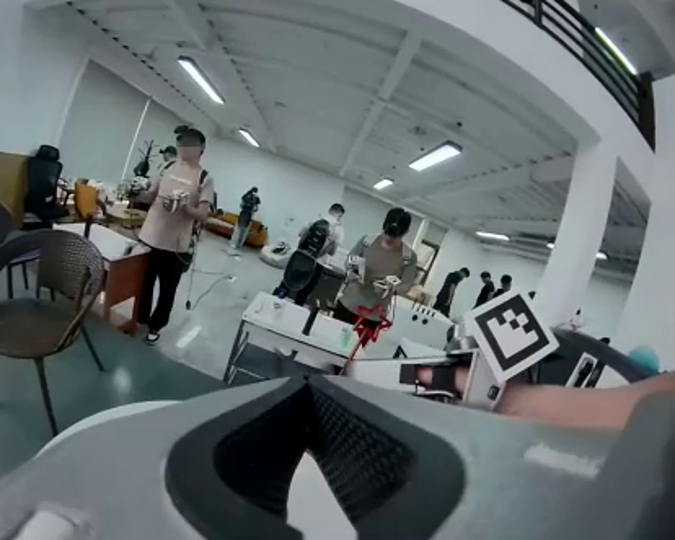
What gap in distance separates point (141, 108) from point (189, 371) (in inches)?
189.59

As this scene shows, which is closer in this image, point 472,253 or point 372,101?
point 372,101

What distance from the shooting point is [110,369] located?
94.3 centimetres

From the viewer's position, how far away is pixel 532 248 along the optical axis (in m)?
4.330

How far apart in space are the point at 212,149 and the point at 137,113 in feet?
6.326

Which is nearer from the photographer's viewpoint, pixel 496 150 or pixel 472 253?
pixel 496 150

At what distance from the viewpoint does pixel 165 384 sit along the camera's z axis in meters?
1.092

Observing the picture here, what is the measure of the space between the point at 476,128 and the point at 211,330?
11.479 feet

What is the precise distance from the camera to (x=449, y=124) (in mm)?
2406

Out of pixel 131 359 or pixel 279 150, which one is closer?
pixel 131 359

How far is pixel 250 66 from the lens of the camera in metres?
2.353

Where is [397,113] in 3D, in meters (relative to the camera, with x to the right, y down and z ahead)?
(0.748, -1.859, 2.618)

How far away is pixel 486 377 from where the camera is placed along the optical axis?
18.6cm

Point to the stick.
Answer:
(359, 336)

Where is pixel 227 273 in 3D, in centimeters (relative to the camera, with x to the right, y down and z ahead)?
(-180.7, 6.5, 380.4)

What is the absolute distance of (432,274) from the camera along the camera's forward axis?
514.1cm

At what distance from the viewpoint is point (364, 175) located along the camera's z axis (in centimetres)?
480.4

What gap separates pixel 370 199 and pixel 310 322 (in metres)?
4.086
